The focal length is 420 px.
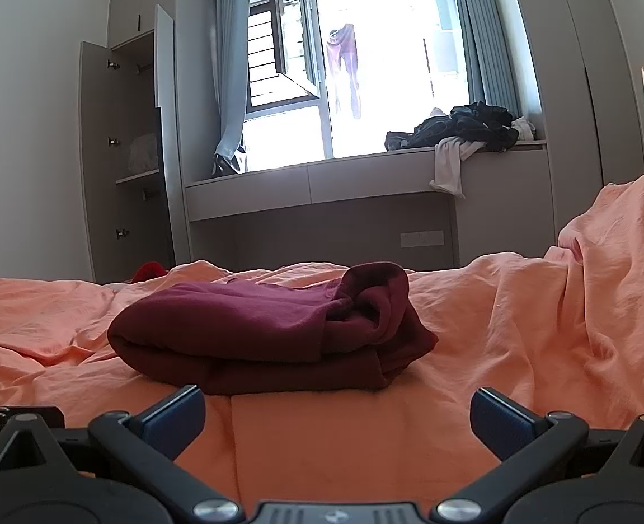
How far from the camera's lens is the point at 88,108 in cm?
202.5

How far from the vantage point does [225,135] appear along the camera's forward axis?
2.308 metres

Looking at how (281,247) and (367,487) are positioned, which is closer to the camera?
(367,487)

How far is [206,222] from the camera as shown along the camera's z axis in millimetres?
2264

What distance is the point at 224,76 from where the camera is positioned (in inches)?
94.56

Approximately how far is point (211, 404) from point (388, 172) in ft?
5.574

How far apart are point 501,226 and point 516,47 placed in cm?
100.1

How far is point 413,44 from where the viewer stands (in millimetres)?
2510

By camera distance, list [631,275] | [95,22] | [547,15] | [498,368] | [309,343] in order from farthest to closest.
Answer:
1. [95,22]
2. [547,15]
3. [631,275]
4. [498,368]
5. [309,343]

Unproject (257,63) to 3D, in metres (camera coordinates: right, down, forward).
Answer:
(-0.449, -1.372, 2.607)

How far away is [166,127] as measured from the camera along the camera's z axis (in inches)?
76.67

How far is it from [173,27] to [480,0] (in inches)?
70.31

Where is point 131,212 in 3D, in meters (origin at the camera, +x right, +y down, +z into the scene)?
(-1.175, -0.320, 2.357)

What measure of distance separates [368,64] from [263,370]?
2759mm

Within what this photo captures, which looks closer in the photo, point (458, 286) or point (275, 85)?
point (458, 286)

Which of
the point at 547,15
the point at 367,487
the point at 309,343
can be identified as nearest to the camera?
the point at 367,487

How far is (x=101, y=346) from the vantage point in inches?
22.94

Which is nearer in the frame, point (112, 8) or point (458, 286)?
point (458, 286)

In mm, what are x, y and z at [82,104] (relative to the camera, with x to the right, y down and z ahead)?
(-1376, -925, 1976)

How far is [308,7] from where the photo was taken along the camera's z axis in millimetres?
2434

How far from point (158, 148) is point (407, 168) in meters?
1.198

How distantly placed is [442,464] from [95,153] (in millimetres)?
2449

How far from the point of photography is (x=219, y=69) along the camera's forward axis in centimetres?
242.5
